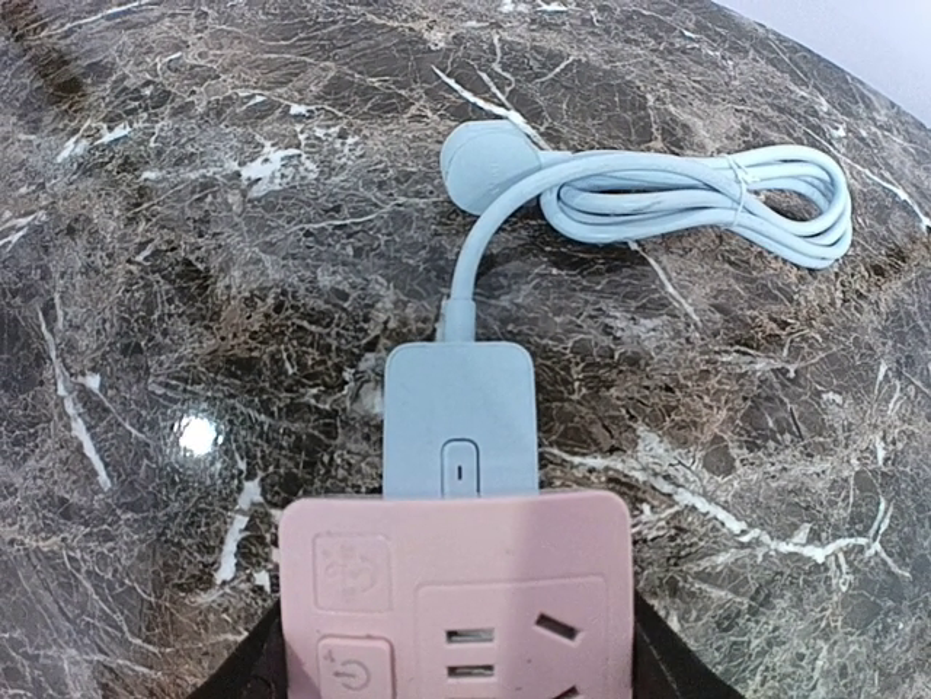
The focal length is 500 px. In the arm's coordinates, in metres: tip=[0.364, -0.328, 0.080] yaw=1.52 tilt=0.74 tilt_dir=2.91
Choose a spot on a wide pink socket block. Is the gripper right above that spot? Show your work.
Wide pink socket block: pixel (458, 575)
Where the gripper would land: (465, 616)
Gap right in the image ≈ -0.005 m
Gap up in the image ≈ 0.011 m
Image right, in the arm's axes = (cos(yaw), sin(yaw)) = (cos(1.52), sin(1.52)) = (0.051, 0.999)
Image up, in the arm's axes = (-sin(yaw), cos(yaw)) = (-0.999, 0.051)
Move = gap right × image right + gap up × image up = -0.005 × (0.051, 0.999) + 0.011 × (-0.999, 0.051) = (-0.011, -0.004) m
New position = tip + move = (0.364, -0.328) + (-0.011, -0.004) = (0.353, -0.332) m
Distance to move = √((-0.011)² + (-0.004)²) = 0.012 m
Lined up (within 0.02 m)? 0.012 < 0.02, so yes
